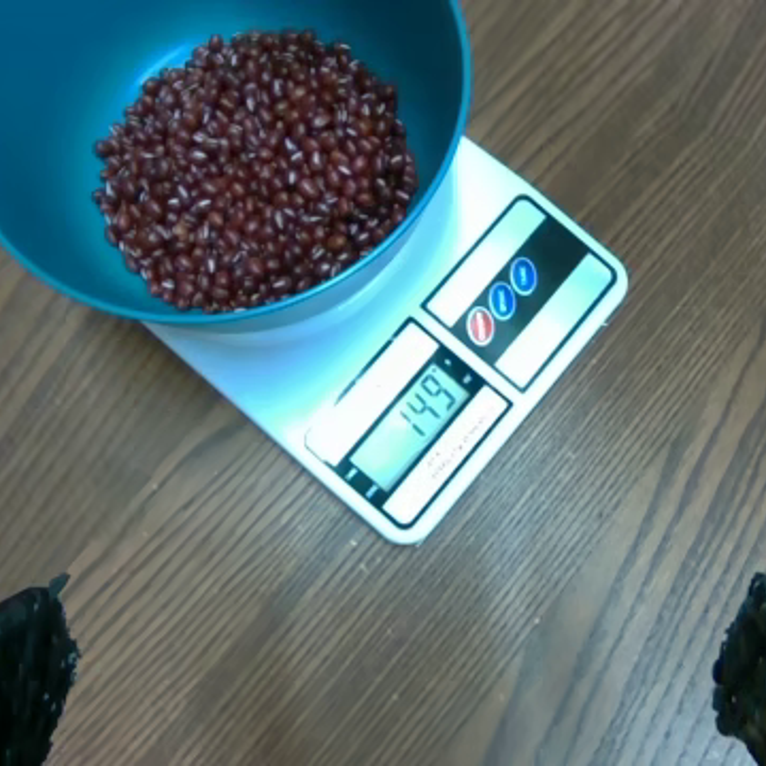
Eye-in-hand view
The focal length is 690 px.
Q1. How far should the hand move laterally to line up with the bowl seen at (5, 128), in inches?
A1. Around 5.5in to the left.

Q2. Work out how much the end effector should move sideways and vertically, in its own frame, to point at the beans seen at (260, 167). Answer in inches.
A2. Move 2.2in to the left and 1.2in up.

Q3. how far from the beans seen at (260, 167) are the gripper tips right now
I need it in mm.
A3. My estimate: 211mm.

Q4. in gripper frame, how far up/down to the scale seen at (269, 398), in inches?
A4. The gripper should go 2.2in down.

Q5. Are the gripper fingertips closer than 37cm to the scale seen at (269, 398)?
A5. yep

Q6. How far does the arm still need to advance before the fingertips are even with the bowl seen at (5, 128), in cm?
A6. The bowl seen at (5, 128) is 18.0cm ahead.

